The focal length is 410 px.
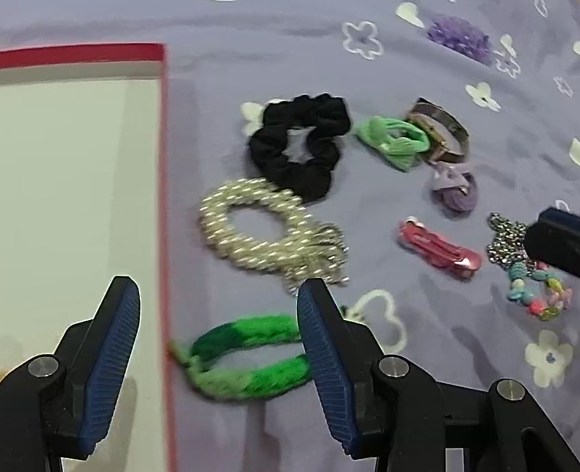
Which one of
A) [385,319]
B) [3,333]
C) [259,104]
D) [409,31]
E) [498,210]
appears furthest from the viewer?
[409,31]

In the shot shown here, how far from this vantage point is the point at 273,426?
17.5 centimetres

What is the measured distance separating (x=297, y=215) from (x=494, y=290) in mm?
148

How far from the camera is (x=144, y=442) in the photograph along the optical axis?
0.509 feet

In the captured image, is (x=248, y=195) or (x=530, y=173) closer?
(x=248, y=195)

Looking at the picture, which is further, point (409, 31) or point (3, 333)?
point (409, 31)

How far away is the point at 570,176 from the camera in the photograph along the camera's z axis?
0.364 metres

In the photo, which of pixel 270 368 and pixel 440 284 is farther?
pixel 440 284

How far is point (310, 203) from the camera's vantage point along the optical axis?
251mm

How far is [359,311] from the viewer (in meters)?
0.221

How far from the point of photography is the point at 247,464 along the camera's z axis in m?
0.162

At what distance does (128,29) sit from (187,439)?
0.289 meters

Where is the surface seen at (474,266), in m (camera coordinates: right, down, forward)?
(0.120, 0.022, 0.248)

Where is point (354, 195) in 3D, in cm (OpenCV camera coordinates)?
(4.2, -2.5, 26.4)

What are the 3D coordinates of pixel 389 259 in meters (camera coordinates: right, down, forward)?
(0.060, 0.015, 0.247)

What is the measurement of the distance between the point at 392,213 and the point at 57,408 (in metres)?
0.233

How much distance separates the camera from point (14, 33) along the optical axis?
0.818 ft

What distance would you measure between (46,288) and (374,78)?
0.295 meters

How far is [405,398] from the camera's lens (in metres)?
0.076

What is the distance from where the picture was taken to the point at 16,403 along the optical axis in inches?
2.41

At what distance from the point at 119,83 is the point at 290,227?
15.7cm

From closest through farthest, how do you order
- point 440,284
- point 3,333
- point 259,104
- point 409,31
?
point 3,333, point 440,284, point 259,104, point 409,31

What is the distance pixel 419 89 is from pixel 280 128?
0.173 metres
